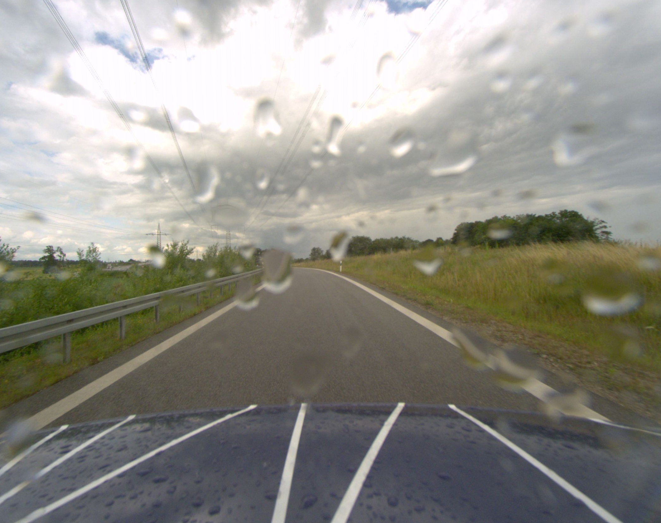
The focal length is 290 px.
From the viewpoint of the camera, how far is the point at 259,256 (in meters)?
34.1

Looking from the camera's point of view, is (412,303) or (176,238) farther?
(176,238)

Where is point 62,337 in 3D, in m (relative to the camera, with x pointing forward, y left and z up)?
(4.02, 4.12, -1.16)

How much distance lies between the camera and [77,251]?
1008 centimetres

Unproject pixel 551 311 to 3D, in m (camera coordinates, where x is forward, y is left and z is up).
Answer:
(9.03, -6.34, -1.44)

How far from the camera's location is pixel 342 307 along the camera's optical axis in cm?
922

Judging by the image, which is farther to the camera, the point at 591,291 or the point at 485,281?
the point at 485,281

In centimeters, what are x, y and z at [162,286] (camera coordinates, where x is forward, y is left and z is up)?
(1208, 750, -109)

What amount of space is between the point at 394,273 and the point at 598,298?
14579 mm

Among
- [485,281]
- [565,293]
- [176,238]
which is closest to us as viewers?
[565,293]

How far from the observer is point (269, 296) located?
12.3m

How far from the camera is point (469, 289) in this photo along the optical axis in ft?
39.4

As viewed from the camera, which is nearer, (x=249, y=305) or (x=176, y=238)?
(x=249, y=305)

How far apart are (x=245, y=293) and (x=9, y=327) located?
8750mm

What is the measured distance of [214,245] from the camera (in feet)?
95.9

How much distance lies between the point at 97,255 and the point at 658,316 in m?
17.1

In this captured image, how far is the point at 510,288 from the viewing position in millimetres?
11178

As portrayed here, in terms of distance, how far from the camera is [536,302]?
9.58 metres

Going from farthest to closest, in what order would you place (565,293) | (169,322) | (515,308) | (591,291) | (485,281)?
(485,281)
(515,308)
(565,293)
(591,291)
(169,322)

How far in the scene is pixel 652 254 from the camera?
361 inches

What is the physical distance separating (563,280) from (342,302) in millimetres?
7562

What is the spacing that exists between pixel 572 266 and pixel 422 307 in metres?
5.95

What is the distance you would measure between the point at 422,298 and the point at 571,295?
4.11 metres
